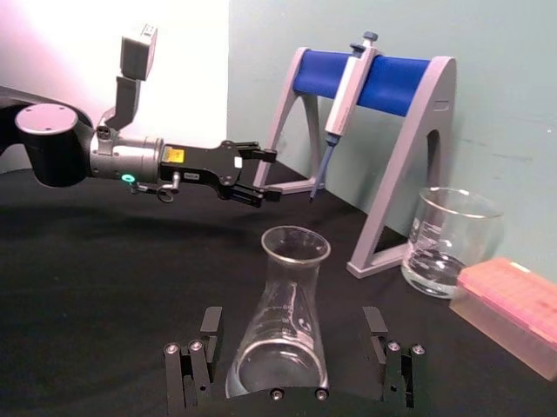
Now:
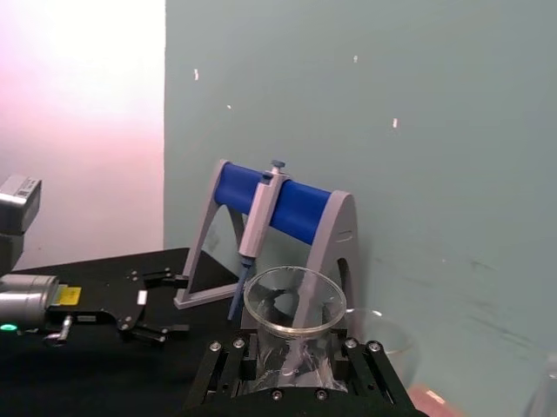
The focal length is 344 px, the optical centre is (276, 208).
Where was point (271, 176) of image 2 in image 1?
[364, 49]
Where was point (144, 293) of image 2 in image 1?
[239, 159]
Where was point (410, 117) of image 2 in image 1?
out of view
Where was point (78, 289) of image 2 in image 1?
[182, 151]
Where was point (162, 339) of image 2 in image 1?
[260, 196]
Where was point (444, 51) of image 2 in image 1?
out of view
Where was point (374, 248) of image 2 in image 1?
[465, 128]
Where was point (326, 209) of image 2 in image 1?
[425, 76]
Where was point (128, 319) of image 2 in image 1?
[229, 177]
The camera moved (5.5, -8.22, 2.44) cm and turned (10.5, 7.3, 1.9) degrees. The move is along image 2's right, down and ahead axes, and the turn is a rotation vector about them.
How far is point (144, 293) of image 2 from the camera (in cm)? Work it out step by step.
Match in image 1: (239, 159)
Lens distortion: small
With the camera's turn undone = (239, 159) rotated by (-10.5, -7.3, -1.9) degrees = (194, 224)
Shift in y = 224 − 293 = -69 px
Pixels from centre = 224 − 208 = 16 px
Depth = (focal length × move down − pixels from centre × move ahead) ÷ shift = (344 × (-8.22) − 16 × 2.44) ÷ (-69) = (-2827.68 − 39.04) ÷ (-69) = -2866.72 ÷ (-69) = 41.5 cm
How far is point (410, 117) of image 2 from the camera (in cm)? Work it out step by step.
Match in image 1: out of view, so can't triangulate
Depth ≈ 41.5 cm
